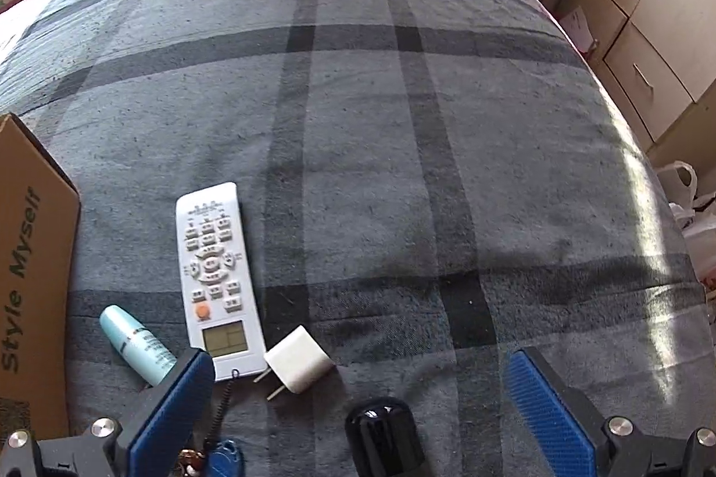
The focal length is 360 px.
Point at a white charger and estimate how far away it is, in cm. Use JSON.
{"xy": [297, 359], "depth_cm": 18.6}
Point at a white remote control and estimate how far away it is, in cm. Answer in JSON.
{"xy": [223, 325], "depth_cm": 20.2}
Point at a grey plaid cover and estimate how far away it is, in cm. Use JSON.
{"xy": [449, 199], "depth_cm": 25.3}
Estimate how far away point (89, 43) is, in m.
0.34
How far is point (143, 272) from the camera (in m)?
0.22
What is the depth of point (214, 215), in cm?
22.6
